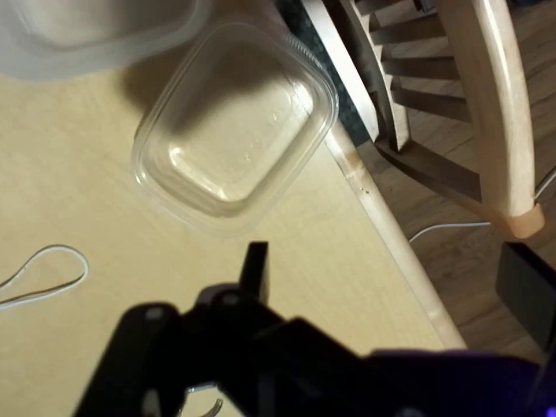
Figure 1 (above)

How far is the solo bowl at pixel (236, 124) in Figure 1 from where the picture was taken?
about 0.474 m
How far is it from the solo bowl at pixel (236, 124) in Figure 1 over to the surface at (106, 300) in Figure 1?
about 0.294 m
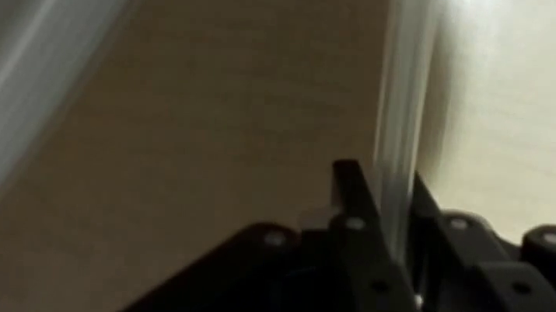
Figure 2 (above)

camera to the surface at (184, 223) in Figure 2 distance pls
about 0.204 m
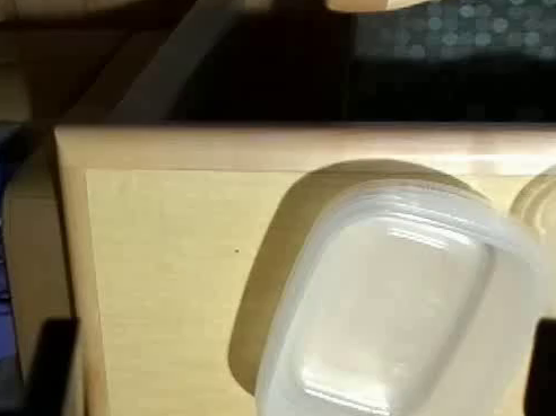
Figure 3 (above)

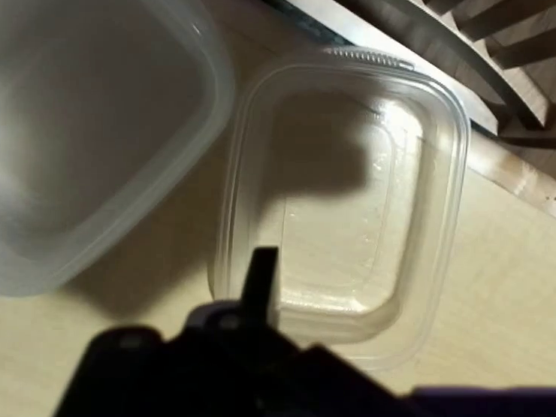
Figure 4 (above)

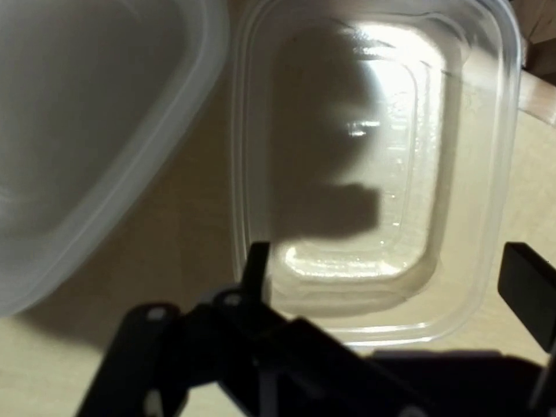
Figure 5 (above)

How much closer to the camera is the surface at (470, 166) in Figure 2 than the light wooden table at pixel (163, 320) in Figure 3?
0.443 m
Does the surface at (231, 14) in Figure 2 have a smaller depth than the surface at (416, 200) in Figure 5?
yes
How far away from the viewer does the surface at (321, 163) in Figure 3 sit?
about 0.595 m
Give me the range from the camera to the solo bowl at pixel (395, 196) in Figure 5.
about 0.286 m
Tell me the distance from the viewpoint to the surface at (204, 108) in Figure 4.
about 0.353 m
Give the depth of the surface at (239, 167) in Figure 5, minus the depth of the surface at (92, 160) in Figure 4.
-0.113 m
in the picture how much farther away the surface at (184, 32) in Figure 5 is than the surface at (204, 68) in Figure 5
about 0.046 m
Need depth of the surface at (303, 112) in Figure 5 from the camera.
about 0.269 m
